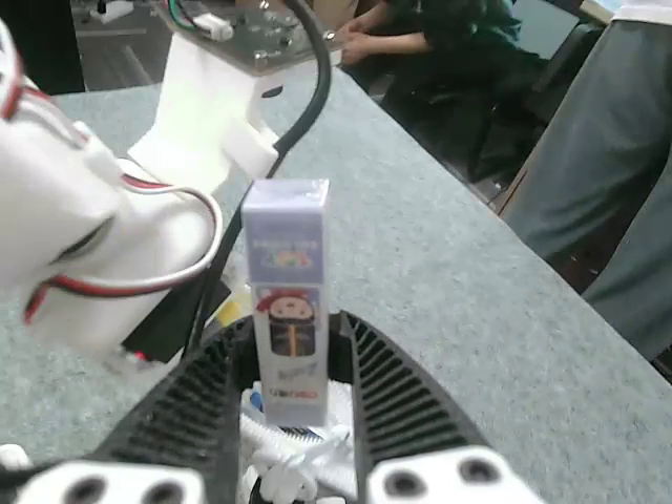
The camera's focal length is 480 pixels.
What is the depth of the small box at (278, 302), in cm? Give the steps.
Real size ≈ 1.8 cm
Opposite edges: (252, 302), (325, 302)
Size in the image = 325 − 252 = 73 px
Depth = focal length × real size / size in the image = 480 × 1.8 / 73 = 11.8 cm
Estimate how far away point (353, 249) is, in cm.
46.7
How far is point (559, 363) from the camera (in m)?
0.430
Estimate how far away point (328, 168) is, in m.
0.537
